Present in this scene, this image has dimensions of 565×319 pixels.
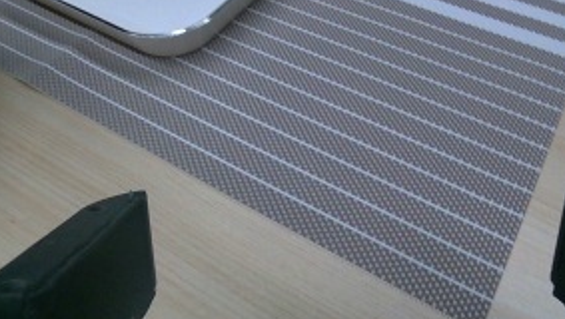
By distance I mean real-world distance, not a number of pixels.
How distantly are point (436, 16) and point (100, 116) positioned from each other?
0.18 metres

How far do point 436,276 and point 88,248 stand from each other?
0.12m

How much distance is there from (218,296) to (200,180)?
5.0cm

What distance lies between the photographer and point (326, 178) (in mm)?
178

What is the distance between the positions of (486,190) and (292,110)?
9.0cm

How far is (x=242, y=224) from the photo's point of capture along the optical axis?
6.63 inches

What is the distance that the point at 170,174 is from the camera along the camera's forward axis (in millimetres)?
184

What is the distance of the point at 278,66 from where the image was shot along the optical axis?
0.22m

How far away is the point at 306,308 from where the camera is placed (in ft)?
0.49

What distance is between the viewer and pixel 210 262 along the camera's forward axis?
0.16 meters

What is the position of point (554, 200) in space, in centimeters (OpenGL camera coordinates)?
(10.9, -1.6, -16.5)

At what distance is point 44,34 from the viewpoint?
0.24 metres

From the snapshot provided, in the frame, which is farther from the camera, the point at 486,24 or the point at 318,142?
the point at 486,24

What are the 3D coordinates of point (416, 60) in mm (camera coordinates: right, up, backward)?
(67, 49, -215)

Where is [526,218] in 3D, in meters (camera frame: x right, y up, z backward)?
(0.095, -0.023, -0.162)

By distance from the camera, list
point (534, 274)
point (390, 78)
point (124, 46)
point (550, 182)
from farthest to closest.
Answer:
point (124, 46), point (390, 78), point (550, 182), point (534, 274)

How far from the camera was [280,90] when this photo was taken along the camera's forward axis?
20.8cm

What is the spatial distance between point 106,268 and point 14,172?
0.473 ft

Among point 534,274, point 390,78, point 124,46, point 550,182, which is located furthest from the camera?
point 124,46

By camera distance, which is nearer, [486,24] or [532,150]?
[532,150]

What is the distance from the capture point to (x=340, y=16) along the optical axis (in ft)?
0.78

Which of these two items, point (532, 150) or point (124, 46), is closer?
point (532, 150)

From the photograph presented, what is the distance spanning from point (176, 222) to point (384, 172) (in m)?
0.09
